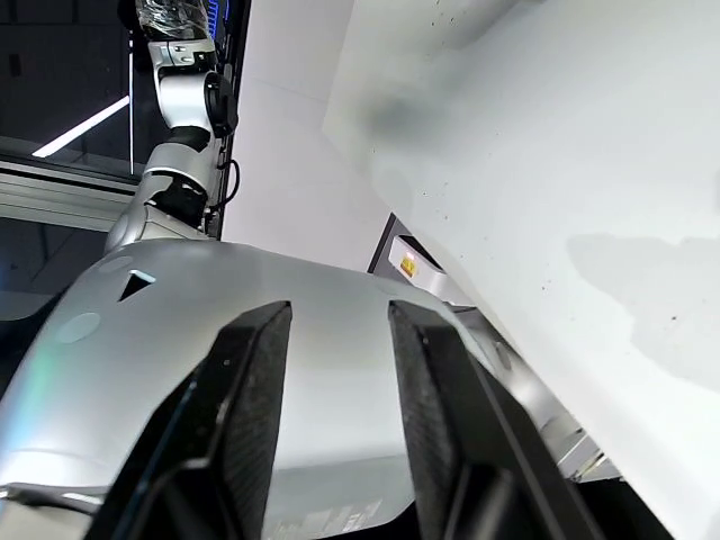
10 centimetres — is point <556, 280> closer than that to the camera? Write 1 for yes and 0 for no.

0

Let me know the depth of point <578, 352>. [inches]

9.3 inches

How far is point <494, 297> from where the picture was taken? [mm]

313 millimetres

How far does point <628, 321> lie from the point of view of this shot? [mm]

211 millimetres

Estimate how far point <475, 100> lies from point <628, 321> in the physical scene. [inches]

10.5 inches

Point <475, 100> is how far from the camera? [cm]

36.0 centimetres

